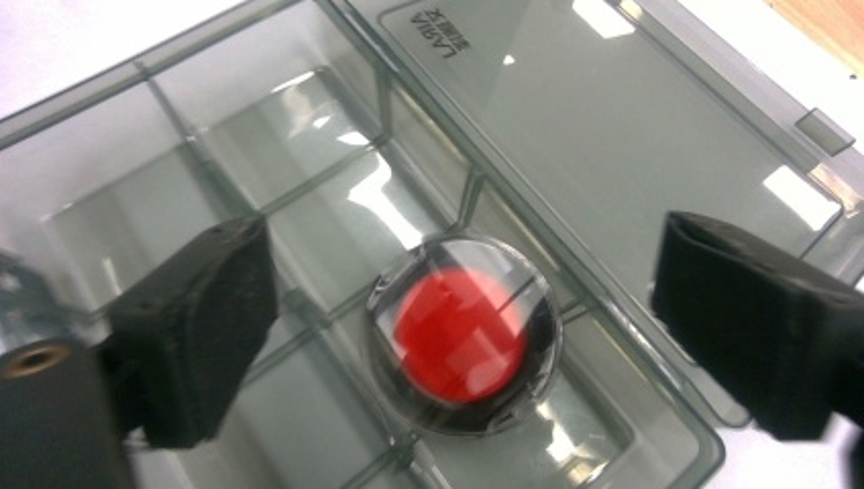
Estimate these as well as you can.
the round red push button measured width: 4.3 cm
depth of the round red push button: 14.7 cm
